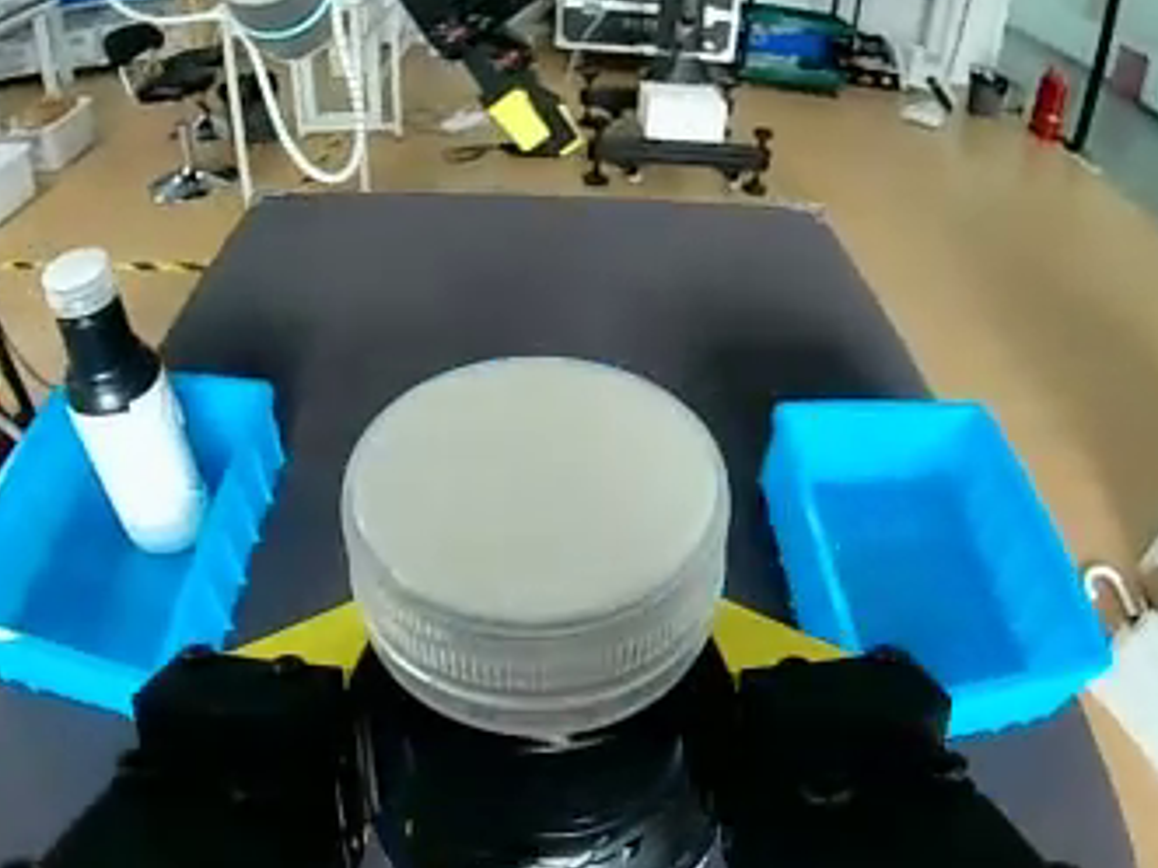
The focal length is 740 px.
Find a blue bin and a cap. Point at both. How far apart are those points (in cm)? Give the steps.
Blue bin: pixel (921, 547), depth ≈ 45.9 cm
Cap: pixel (533, 498), depth ≈ 7.9 cm
Offset in the image plane ≈ 27.7 cm
Depth offset = 45.9 - 7.9 = 38.0 cm
Distance = √(offset in the image plane² + depth offset²) = √(27.7² + 38.0²) = 47.0 cm
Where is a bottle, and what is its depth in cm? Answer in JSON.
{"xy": [120, 400], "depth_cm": 34.2}
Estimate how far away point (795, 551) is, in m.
0.43
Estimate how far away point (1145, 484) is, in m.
1.53
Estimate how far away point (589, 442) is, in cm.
8.5
